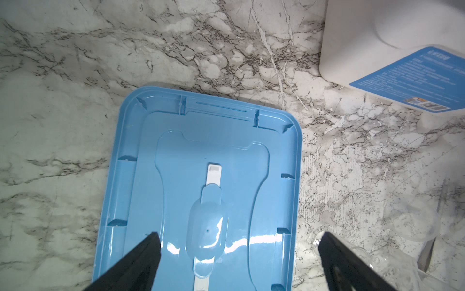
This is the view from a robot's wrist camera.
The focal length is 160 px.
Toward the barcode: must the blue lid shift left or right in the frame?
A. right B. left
A
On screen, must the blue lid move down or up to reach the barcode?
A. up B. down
A
